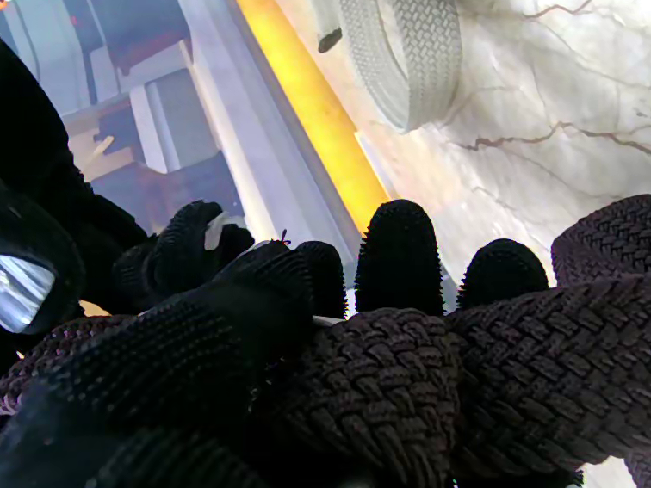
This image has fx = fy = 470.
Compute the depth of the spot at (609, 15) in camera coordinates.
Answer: 17.8cm
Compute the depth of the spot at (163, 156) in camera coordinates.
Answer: 63.4cm
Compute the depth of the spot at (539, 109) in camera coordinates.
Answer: 24.0cm
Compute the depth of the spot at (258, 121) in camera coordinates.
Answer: 64.9cm
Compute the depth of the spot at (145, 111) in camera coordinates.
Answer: 69.0cm
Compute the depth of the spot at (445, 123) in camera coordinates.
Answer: 35.4cm
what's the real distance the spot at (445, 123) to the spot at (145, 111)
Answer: 49.8cm
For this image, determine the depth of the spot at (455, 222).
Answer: 42.7cm
